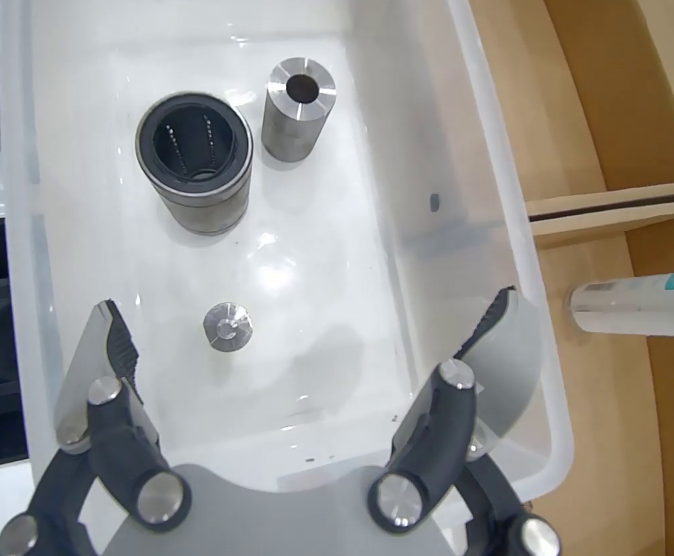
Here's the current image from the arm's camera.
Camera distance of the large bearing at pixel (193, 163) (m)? approx. 0.180m
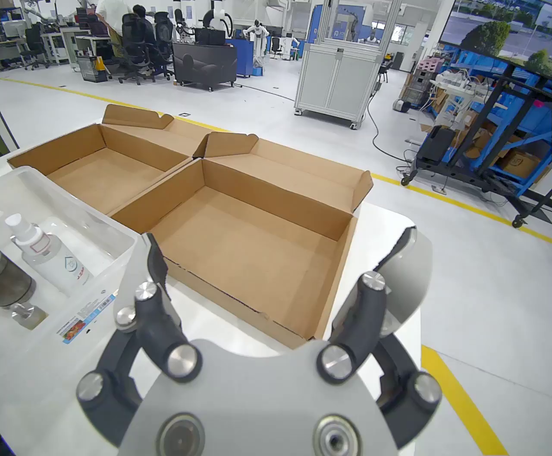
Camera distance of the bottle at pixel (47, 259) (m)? approx. 0.218m
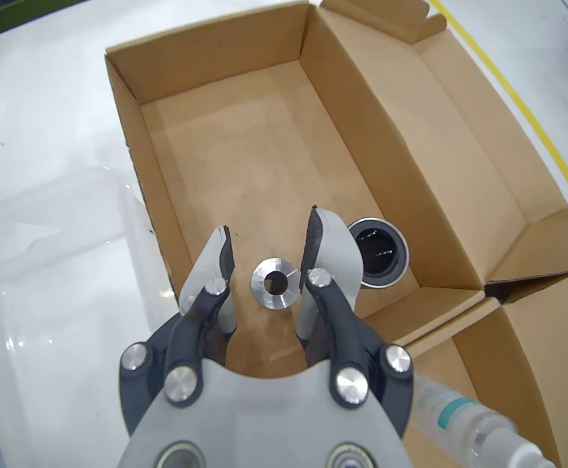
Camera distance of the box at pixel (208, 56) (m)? approx. 0.226m
